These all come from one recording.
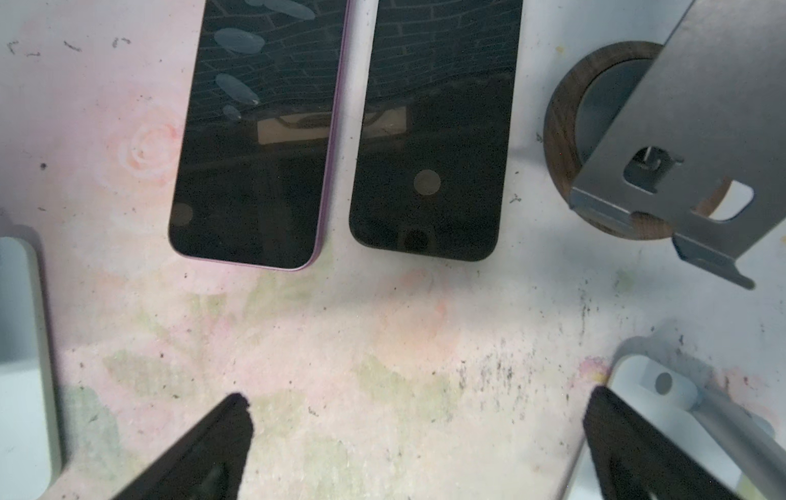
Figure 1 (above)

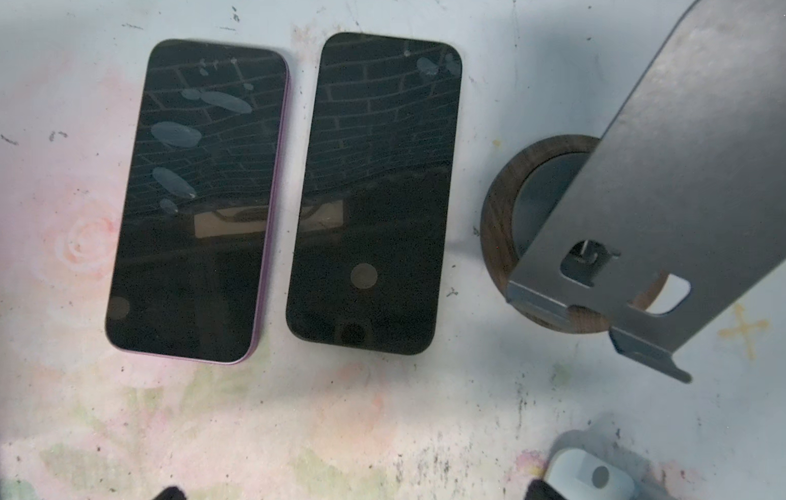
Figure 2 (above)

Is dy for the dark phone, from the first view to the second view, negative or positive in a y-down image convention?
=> positive
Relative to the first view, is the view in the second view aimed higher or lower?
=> higher
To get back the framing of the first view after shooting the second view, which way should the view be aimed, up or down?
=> down
